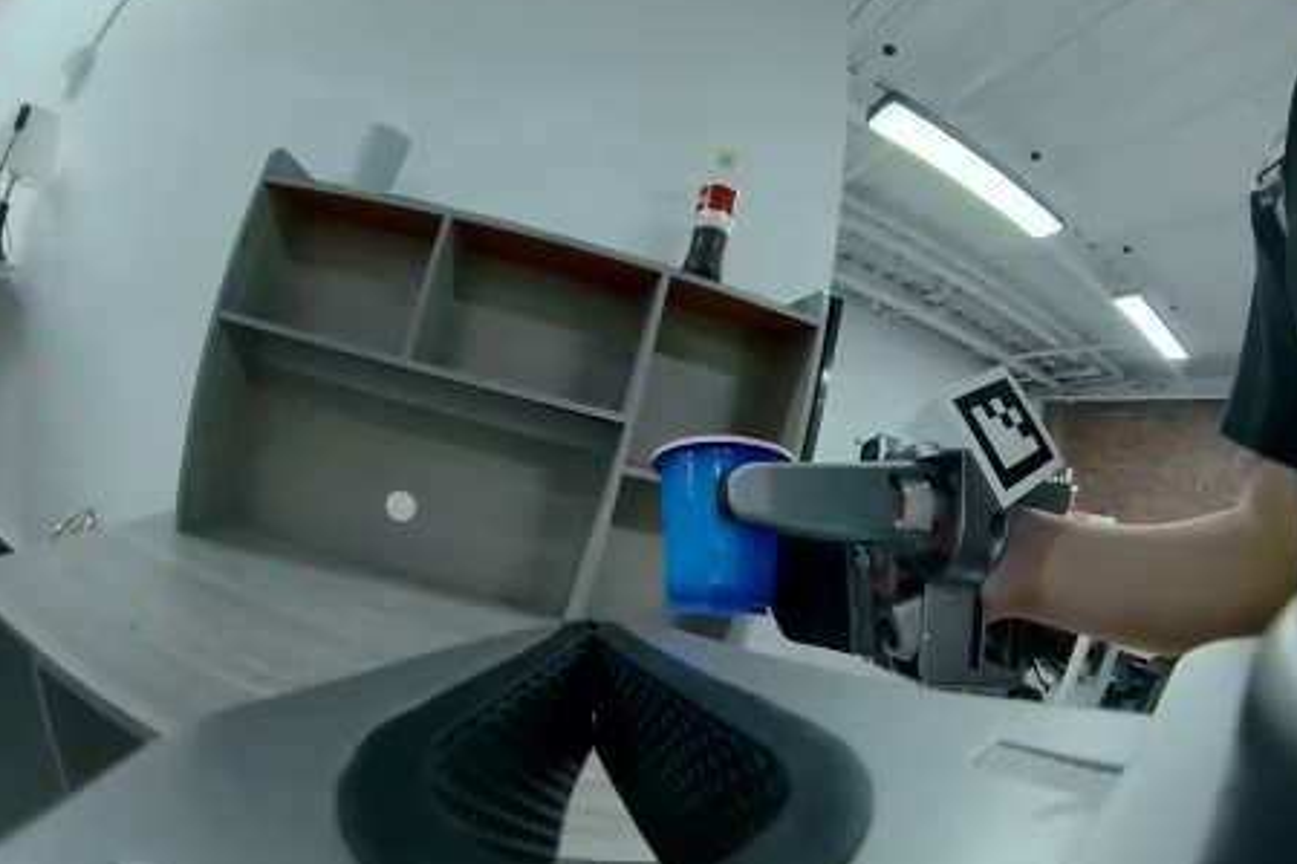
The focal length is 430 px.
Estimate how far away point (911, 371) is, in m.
3.595
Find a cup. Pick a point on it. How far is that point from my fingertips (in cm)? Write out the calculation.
Where the fingertips would meet: pixel (623, 614), depth: about 11.0 cm
Cup: pixel (709, 530), depth: about 19.0 cm
Forward = object depth - fingertip depth = 19.0 - 11.0 = 8.0 cm
Right of the fingertips: about 4.4 cm
Down from the fingertips: about -0.1 cm
Distance = sqrt(forward^2 + right^2 + down^2) = sqrt(8.0^2 + 4.4^2 + (-0.1)^2) = 9.1 cm
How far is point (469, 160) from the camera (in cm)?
68.5
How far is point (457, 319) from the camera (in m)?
0.677
